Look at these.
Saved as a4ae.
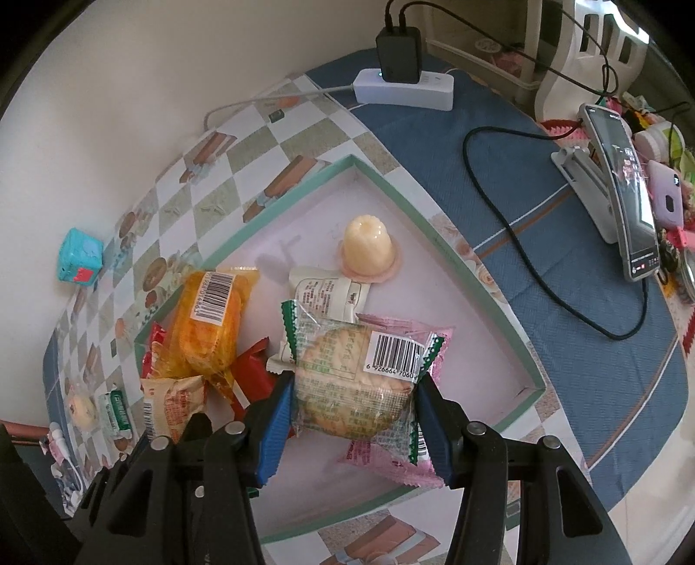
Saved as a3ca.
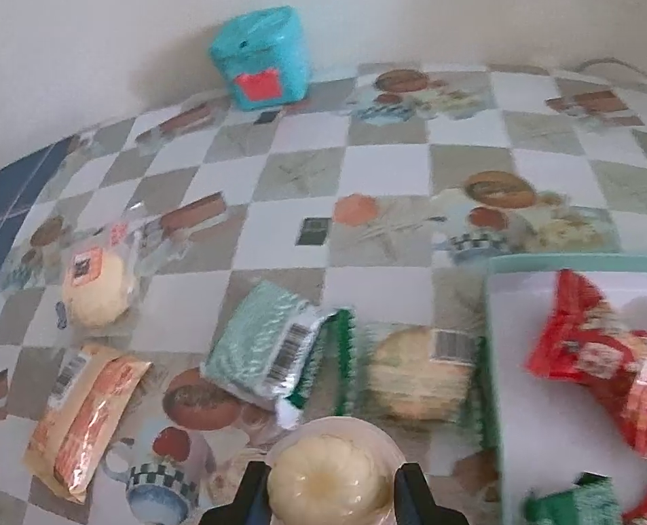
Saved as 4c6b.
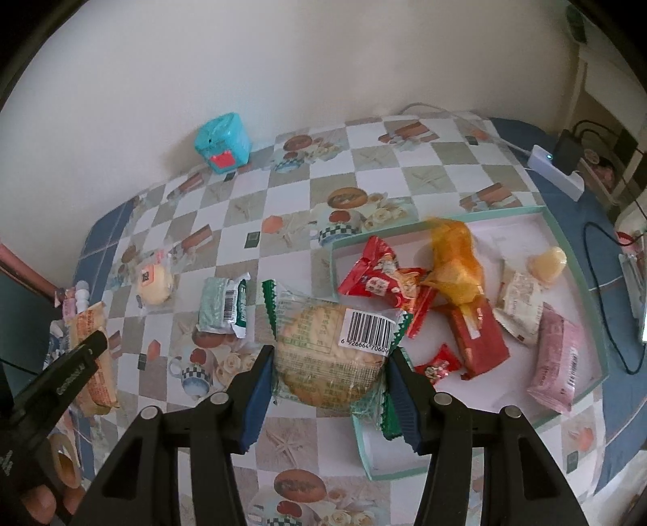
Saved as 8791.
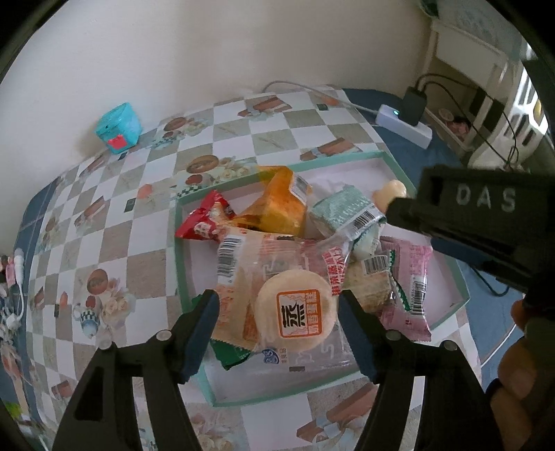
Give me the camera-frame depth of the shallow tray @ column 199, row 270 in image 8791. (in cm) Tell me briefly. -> That's 22.5 cm.
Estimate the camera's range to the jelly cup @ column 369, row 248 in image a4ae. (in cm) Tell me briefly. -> Estimated at 17.4 cm.
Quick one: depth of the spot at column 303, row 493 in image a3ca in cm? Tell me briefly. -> The depth is 8.9 cm.
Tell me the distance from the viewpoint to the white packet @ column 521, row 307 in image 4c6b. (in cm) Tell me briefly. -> 19.1 cm or so.
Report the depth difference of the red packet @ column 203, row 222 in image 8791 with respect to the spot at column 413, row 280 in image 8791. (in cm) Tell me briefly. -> Depth difference is 3.4 cm.
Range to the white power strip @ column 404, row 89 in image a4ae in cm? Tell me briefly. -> About 22.0 cm from the camera.
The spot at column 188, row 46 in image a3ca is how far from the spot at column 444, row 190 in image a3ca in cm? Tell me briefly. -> Around 34.5 cm.
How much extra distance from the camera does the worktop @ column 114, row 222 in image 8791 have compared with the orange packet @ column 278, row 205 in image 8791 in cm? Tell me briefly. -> 7.9 cm, approximately.
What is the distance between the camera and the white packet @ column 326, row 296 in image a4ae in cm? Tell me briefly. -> Depth: 18.7 cm.
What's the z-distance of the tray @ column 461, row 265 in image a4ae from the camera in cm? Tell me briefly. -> Estimated at 16.5 cm.
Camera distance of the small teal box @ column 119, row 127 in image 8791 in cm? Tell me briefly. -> Close to 29.6 cm.
